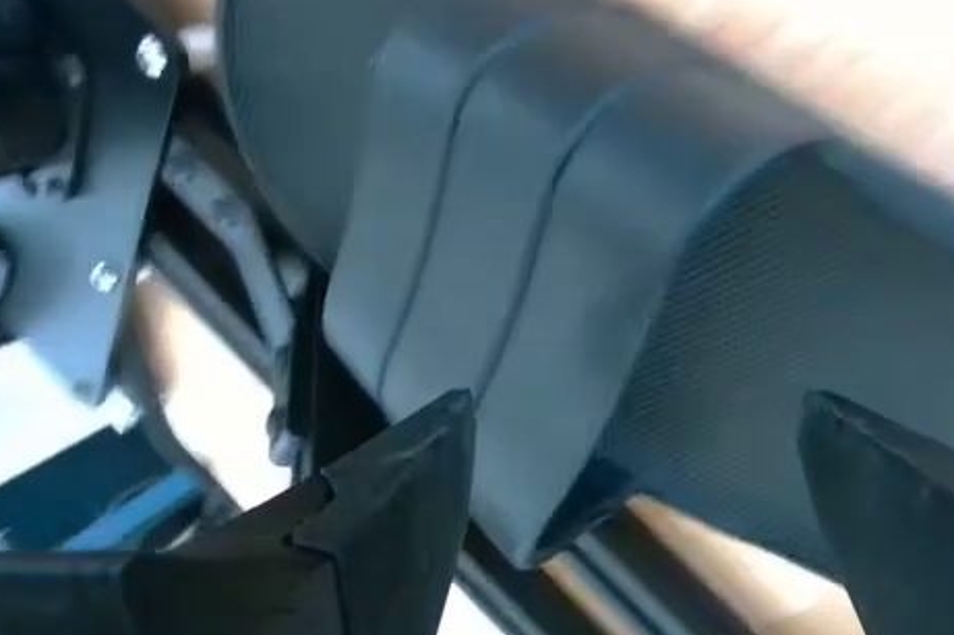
Find: distance between gripper tips and the strap located at (470, 232).

About 44 mm

